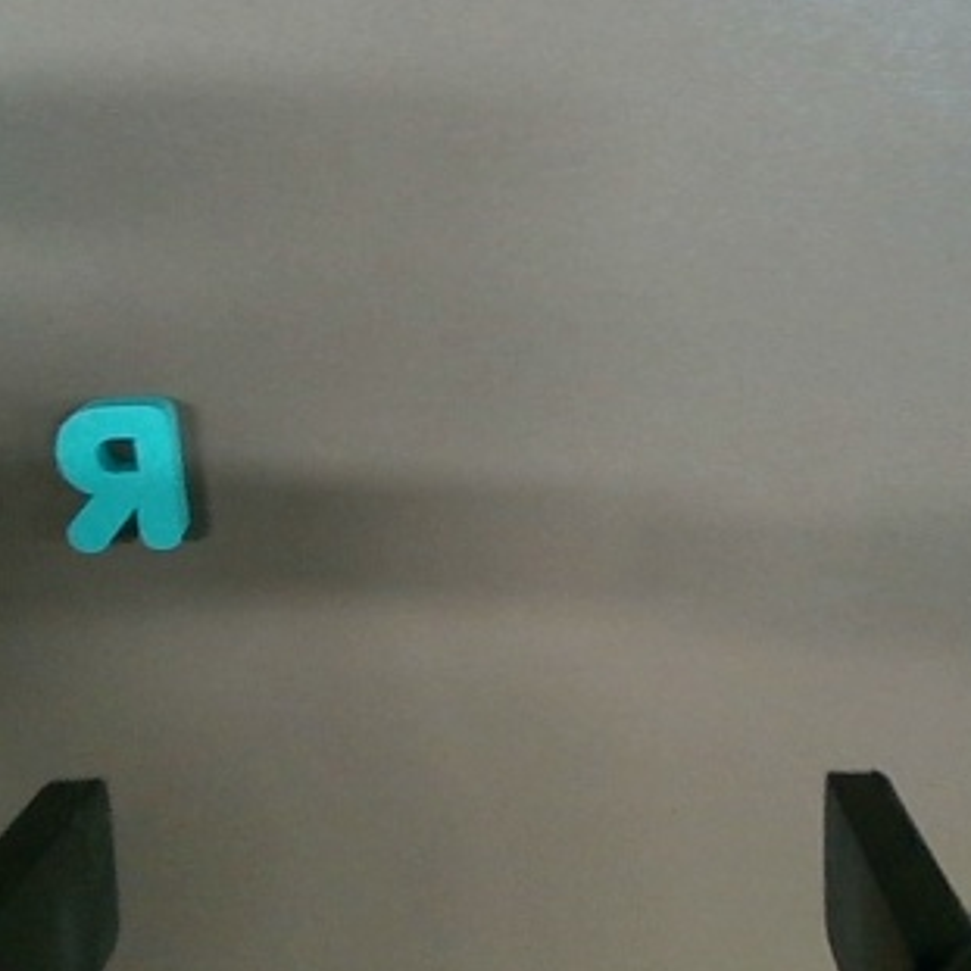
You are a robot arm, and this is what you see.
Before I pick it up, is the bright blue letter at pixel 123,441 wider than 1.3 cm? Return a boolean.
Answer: true
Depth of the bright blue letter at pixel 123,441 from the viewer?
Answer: 26.5 cm
